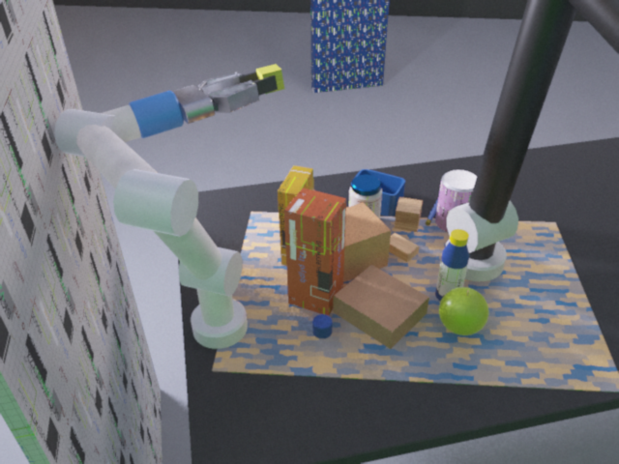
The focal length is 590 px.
[request] Determine the distance from the cube at (408, 215) to the cylinder at (322, 326).
[reply] 33.3 cm
[request] How much depth separates the box at (314, 249) from the cube at (408, 215)?
[reply] 23.9 cm
[request] Tell me which of the cylinder at (322, 326) and pixel (149, 210) is more distant from the lens.
[reply] the cylinder at (322, 326)
[request] How much is the distance from pixel (123, 209) to the box at (314, 249)?
[reply] 33.7 cm
[request] Camera-to-pixel (19, 338) range?
[reply] 62.1 cm
[request] Depth-wise, which is further back, pixel (470, 295) or pixel (303, 136)?
[reply] pixel (303, 136)
[request] Out of pixel (123, 209) and pixel (458, 141), which one is the farther away?
[reply] pixel (458, 141)
